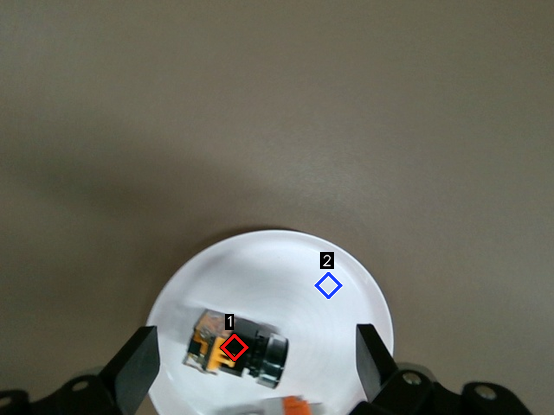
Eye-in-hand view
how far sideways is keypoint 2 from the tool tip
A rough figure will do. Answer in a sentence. The lateral shift required before the jaws line up with keypoint 2 is 5 cm to the right.
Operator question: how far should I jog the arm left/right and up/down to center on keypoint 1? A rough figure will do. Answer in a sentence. The horizontal and vertical correction to target keypoint 1 is 2 cm to the left and 4 cm down.
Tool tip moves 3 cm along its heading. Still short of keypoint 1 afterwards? yes
